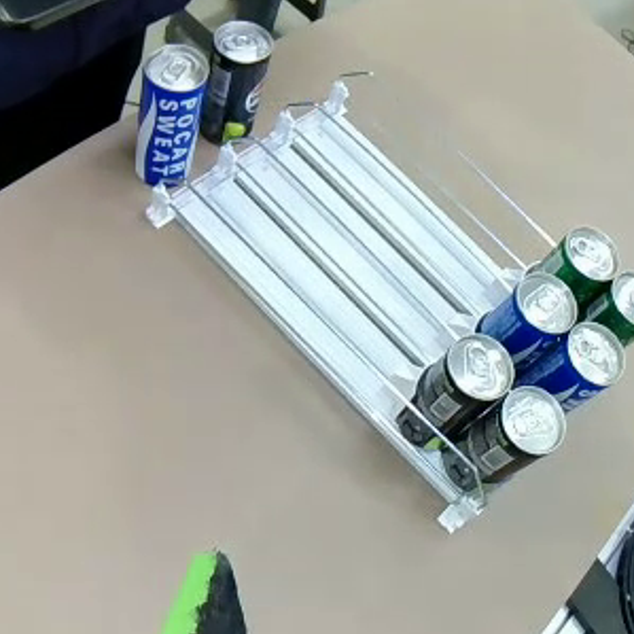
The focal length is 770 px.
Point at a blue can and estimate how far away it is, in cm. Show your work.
Location: (529, 323)
Opposite edges: (510, 297), (555, 342)
Span in the image = sqrt((555 - 510)^2 + (342 - 297)^2) = 64 px
True span: about 4.7 cm
Distance from the camera = focal length * true span / span in the image = 770 * 4.7 / 64 = 56.5 cm
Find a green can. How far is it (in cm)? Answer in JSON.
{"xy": [628, 308], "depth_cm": 59.3}
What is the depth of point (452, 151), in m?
0.80
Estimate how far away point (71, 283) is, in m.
0.60
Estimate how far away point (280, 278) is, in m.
0.66
